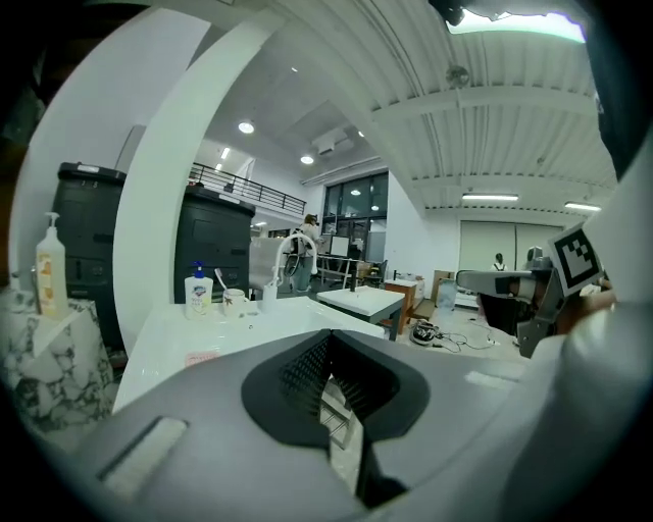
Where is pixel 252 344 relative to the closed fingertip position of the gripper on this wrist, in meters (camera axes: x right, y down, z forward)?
(-0.291, 0.261, 0.386)

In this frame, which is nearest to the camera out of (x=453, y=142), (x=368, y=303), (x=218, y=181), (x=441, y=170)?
(x=368, y=303)

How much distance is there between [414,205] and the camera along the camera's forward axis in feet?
10.816

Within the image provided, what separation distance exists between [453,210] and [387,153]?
302.4 centimetres

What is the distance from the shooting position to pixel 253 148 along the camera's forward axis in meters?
4.299

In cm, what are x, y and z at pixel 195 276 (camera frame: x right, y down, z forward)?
(-42.0, 5.4, 39.5)

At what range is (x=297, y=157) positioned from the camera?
5.280m

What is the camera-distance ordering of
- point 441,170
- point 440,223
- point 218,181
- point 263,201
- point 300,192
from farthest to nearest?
1. point 300,192
2. point 263,201
3. point 218,181
4. point 440,223
5. point 441,170

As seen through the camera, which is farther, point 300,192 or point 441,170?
point 300,192

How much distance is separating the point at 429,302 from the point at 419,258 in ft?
4.113

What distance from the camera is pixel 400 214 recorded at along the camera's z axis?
437.4 centimetres

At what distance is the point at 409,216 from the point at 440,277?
1955 millimetres

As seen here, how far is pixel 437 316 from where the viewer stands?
265.4 centimetres

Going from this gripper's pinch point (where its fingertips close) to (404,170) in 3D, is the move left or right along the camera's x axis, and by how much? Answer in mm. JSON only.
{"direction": "right", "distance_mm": 1276}

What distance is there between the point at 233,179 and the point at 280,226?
254.0 cm

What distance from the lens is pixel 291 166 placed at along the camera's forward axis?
5496 millimetres

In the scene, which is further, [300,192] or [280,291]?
[300,192]

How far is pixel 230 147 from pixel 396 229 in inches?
235.93

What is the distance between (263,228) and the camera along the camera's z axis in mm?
5784

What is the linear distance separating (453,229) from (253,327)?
4753mm

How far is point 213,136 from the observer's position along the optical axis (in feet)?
11.021

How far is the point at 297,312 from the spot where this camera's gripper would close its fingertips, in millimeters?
584

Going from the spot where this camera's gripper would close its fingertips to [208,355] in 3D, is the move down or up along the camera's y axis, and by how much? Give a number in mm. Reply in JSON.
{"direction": "down", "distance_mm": 183}

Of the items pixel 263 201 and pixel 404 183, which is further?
pixel 263 201

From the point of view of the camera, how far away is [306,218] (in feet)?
9.345

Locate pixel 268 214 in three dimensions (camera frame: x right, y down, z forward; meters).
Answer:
(-2.278, -1.708, 5.500)

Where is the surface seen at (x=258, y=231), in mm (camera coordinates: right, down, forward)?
(-2759, -1087, 5691)
